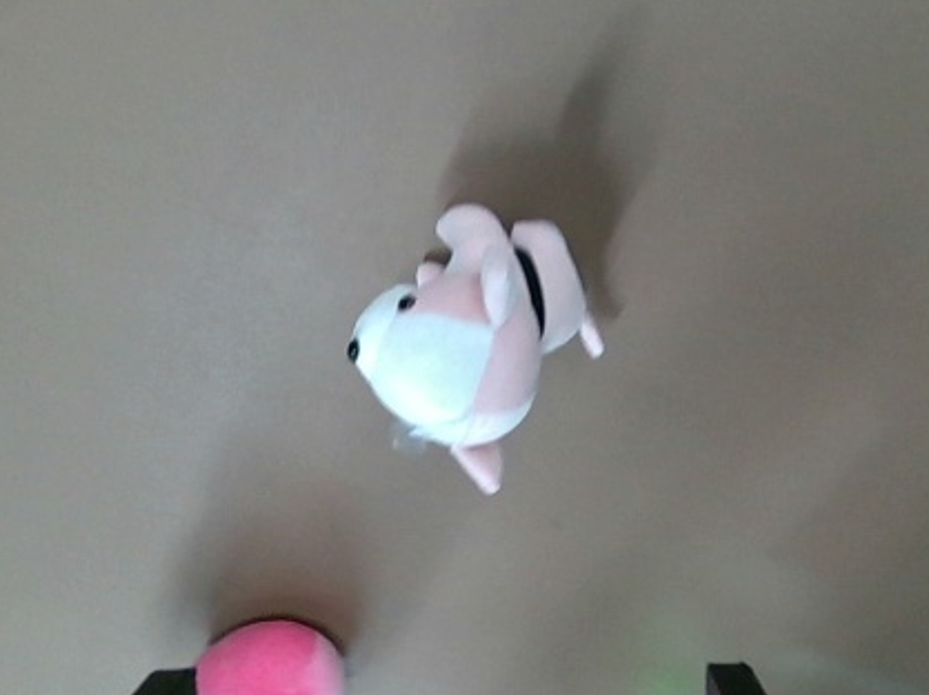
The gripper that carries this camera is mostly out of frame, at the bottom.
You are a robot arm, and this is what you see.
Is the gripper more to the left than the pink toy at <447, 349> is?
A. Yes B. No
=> B. No
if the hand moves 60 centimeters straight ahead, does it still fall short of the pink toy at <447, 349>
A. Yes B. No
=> B. No
